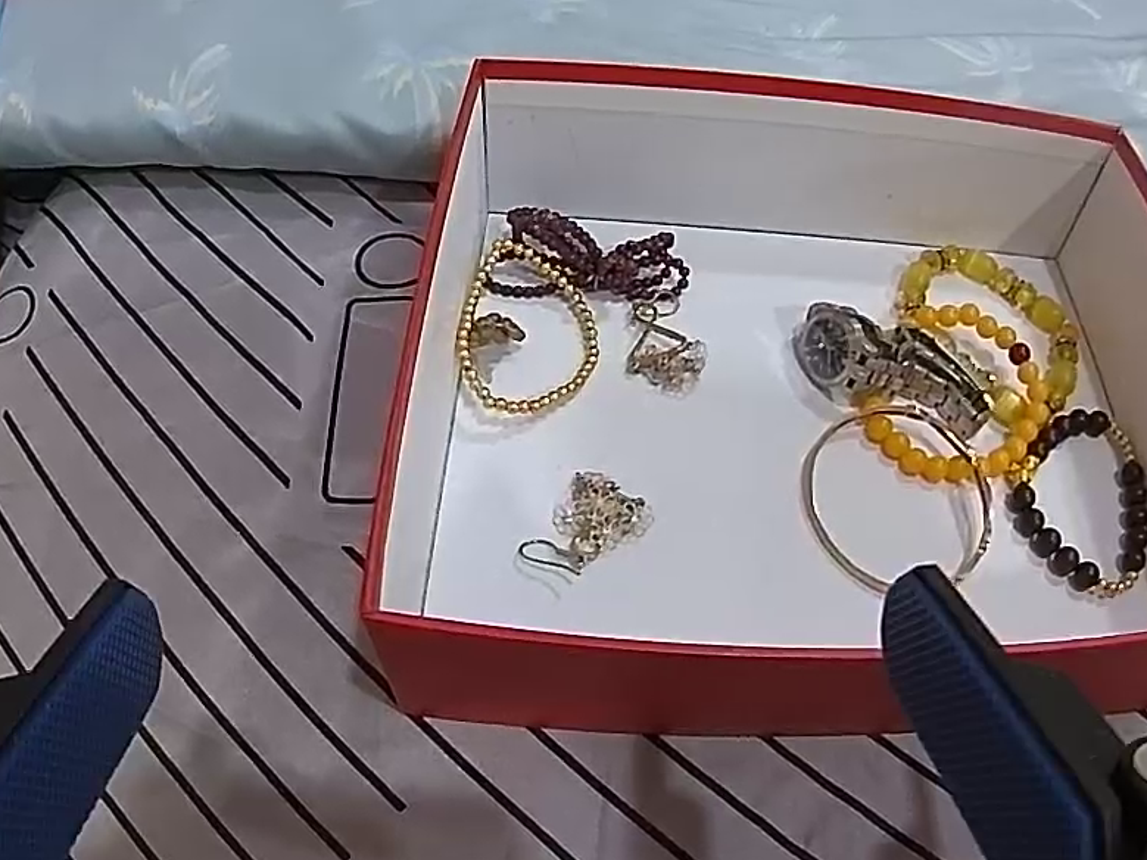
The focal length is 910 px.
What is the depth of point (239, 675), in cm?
21.2
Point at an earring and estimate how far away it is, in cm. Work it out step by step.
Pixel: (598, 513)
Endpoints: (556, 569), (621, 489)
Size in pixels = sqrt((621 - 556)**2 + (569 - 489)**2) = 103 px
Real size ~ 2.9 cm
Depth = focal length * real size / size in pixels = 910 * 2.9 / 103 = 25.6 cm
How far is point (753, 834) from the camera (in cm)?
18.5
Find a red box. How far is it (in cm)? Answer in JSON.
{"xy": [794, 193], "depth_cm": 30.1}
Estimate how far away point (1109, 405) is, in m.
0.26
